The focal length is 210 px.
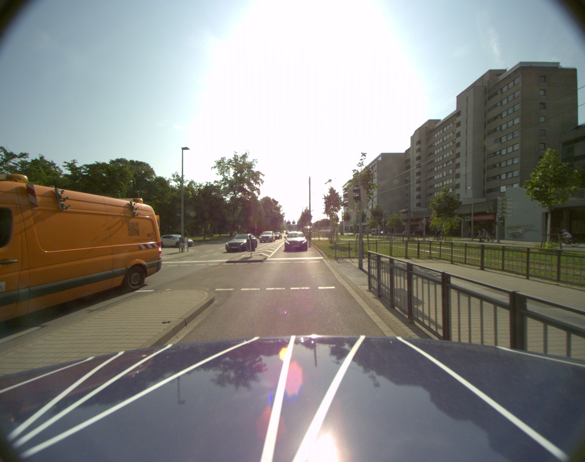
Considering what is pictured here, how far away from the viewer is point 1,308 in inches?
123

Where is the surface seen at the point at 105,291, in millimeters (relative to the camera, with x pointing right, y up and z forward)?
(-4437, -1361, 4847)

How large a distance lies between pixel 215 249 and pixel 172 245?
25.7 ft

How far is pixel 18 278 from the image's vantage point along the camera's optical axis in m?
3.37

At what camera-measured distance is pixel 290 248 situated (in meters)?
15.7

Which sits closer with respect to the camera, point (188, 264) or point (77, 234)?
point (77, 234)

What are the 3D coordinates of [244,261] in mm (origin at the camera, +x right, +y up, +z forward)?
(-2607, -1484, 10895)

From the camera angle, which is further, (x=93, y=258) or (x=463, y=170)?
(x=463, y=170)

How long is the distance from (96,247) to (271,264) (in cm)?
669

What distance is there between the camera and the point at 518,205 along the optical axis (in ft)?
103

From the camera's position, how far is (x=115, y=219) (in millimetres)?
5286

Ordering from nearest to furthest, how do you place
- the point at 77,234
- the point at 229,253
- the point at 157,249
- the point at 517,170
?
the point at 77,234 < the point at 157,249 < the point at 229,253 < the point at 517,170

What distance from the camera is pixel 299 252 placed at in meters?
15.1

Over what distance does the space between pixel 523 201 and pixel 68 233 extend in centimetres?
4720

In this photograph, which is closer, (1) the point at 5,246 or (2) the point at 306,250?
(1) the point at 5,246

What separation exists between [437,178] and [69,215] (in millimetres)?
83217

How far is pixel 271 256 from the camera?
13.7 m

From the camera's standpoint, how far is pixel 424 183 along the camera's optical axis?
72.5m

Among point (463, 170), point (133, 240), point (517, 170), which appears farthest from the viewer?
point (463, 170)

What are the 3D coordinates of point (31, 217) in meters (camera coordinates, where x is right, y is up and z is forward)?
(-4.56, 0.27, 3.58)

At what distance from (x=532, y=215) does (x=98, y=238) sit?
46103mm

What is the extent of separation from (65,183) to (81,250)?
1819 centimetres

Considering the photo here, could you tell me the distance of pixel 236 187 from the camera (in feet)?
161
